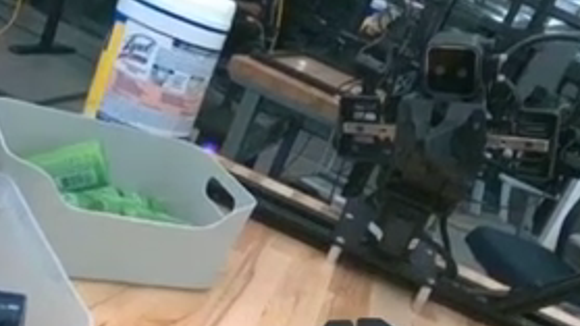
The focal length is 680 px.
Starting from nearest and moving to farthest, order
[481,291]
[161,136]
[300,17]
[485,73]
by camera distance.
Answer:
[485,73], [161,136], [481,291], [300,17]

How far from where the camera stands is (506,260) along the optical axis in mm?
2264

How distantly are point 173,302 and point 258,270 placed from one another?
0.445ft

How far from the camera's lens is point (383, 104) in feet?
1.993

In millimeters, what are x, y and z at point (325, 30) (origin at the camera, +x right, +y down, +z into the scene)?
(193, -711, 3716)

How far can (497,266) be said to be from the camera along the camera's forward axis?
89.72 inches

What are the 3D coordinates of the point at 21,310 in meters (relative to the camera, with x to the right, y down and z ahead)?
(-0.134, 0.074, 0.331)

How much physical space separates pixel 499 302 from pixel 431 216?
12.1cm

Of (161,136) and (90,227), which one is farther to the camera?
(161,136)

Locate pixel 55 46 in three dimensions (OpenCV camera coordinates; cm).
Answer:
(-173.2, -84.9, 507.4)

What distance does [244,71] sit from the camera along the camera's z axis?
6.798 ft

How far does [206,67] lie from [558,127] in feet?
1.072

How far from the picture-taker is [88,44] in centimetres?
493.0

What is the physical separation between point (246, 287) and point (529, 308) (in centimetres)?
33.9

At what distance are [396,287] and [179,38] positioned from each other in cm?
34.5

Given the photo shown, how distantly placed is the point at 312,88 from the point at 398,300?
4.689 ft

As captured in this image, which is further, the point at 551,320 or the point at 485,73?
the point at 551,320

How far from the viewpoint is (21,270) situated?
38.2 cm

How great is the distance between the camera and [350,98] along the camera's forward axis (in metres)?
0.617

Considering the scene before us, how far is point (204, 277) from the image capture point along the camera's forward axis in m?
0.530

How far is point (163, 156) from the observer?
614mm

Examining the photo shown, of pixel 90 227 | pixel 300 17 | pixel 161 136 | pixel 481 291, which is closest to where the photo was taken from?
pixel 90 227

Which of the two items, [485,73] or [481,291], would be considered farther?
[481,291]
